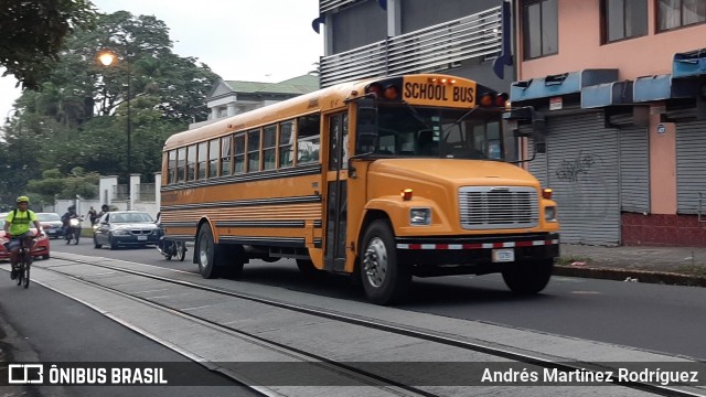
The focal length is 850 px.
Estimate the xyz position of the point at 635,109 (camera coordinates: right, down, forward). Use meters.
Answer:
(5.75, -1.80, 17.30)

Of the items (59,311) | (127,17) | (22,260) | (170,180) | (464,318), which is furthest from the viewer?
(127,17)

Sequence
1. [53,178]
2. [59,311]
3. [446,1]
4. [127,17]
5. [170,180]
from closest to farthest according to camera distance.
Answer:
[59,311] < [170,180] < [446,1] < [53,178] < [127,17]

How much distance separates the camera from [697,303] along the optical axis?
10281mm

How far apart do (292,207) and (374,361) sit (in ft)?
19.2

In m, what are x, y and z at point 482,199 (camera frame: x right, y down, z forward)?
(1.57, 0.01, 10.30)

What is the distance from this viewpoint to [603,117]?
18.3 meters

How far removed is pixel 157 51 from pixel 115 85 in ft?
18.6

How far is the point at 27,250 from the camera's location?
15891 millimetres

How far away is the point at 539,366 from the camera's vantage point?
669 centimetres

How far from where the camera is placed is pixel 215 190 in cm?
1611

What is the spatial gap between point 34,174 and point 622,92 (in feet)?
220

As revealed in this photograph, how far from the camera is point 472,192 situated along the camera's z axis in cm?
1023

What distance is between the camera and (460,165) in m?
11.0

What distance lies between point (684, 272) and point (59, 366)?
30.0 feet

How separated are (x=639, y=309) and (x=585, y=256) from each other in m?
6.58

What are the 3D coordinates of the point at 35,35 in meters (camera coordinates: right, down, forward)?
(-4.13, -2.12, 11.09)

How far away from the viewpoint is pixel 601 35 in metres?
18.7

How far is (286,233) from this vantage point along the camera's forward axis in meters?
13.2

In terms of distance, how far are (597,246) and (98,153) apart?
47926 mm

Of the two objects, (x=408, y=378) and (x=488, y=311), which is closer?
(x=408, y=378)

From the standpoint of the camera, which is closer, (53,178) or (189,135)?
(189,135)

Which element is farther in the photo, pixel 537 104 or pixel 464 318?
pixel 537 104
